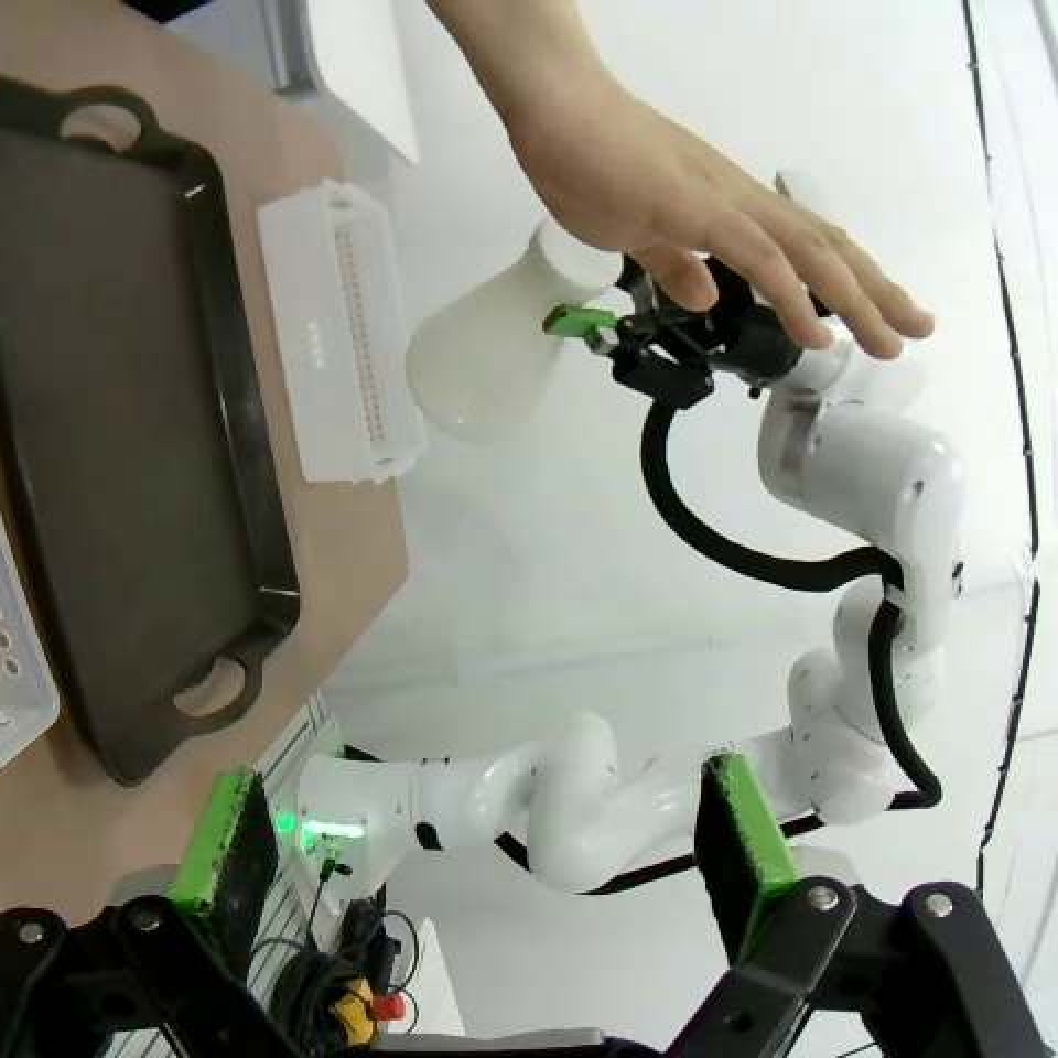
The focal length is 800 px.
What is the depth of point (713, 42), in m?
1.374
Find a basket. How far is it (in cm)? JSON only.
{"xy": [329, 243], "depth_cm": 67.8}
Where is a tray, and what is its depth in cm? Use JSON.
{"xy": [117, 347], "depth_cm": 46.8}
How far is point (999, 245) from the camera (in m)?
1.336
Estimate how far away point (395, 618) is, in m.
1.832
